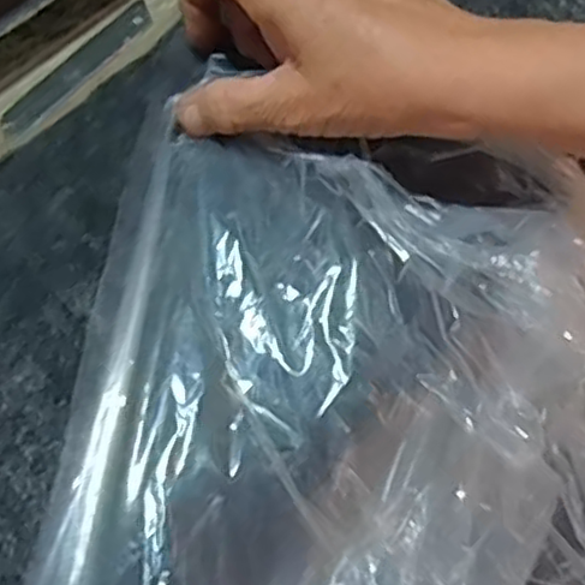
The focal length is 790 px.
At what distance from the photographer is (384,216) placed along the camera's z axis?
0.918ft

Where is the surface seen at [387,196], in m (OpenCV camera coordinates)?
(0.034, -0.034, 0.282)

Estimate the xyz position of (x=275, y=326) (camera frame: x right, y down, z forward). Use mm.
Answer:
(-7, 13, 301)

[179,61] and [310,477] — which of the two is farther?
[179,61]

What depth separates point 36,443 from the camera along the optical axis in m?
0.290

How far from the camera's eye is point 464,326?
273 mm

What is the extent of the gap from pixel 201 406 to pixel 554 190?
6.64 inches

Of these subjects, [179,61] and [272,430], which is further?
[179,61]

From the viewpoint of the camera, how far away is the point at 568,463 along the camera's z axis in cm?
33.9

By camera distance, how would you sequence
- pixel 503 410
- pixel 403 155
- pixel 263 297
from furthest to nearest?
pixel 403 155
pixel 263 297
pixel 503 410

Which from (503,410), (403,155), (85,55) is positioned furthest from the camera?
(85,55)

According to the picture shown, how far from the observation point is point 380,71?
29.1 centimetres

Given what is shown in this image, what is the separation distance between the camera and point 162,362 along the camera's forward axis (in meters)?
0.302

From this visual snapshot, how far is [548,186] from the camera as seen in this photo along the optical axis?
32.8 cm

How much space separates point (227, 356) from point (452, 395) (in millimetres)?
84

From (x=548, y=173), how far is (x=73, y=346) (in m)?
0.205

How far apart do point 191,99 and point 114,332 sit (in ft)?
0.351

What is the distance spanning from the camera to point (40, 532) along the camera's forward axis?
0.906 ft

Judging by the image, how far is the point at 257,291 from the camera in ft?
1.004

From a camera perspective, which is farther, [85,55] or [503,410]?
[85,55]

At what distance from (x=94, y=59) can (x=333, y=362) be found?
19.4cm

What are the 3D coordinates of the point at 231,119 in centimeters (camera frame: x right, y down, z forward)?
(-2.6, -7.3, 33.0)

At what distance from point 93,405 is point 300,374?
7.9 centimetres
